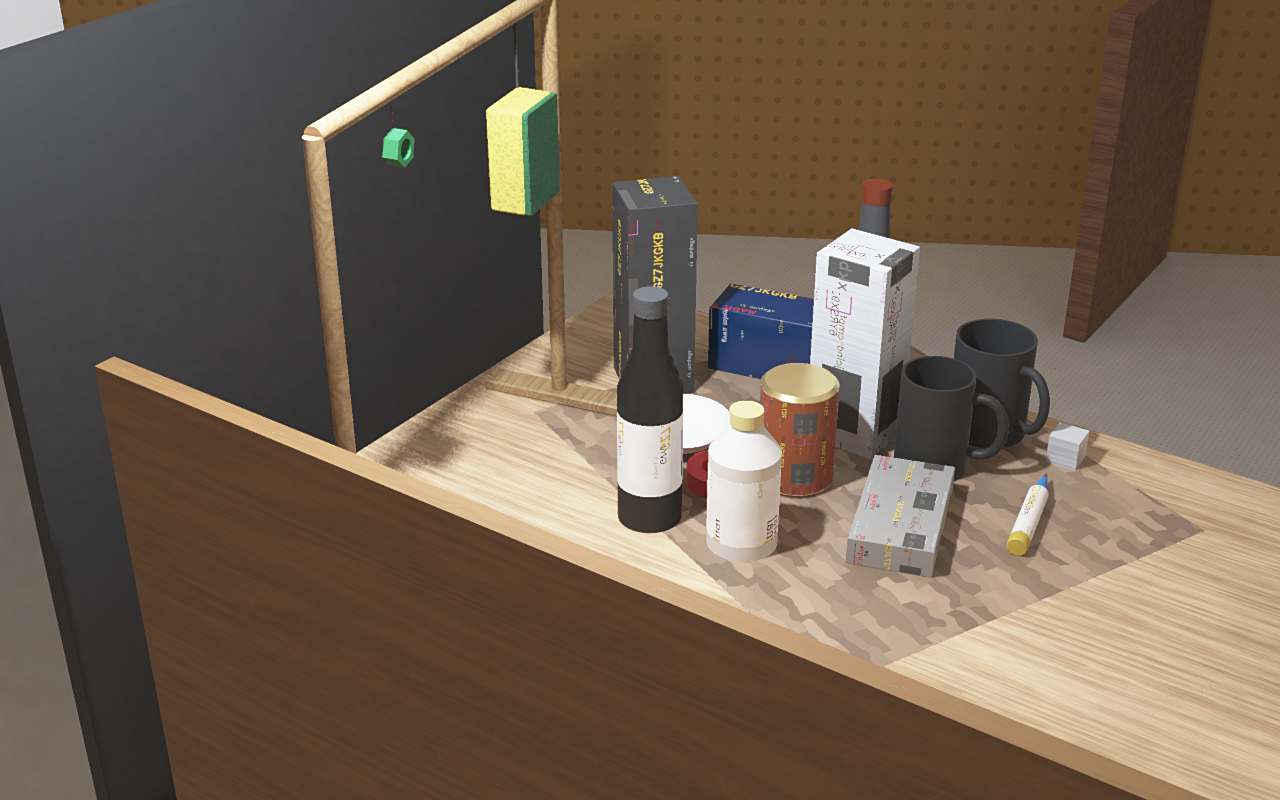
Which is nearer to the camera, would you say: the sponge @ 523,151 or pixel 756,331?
sponge @ 523,151

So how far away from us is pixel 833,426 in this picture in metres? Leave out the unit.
1.54

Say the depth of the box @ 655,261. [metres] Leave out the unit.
1.65

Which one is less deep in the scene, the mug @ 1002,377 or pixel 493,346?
mug @ 1002,377

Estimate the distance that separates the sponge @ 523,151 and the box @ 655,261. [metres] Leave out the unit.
0.25

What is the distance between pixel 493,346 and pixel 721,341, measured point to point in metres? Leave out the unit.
0.36

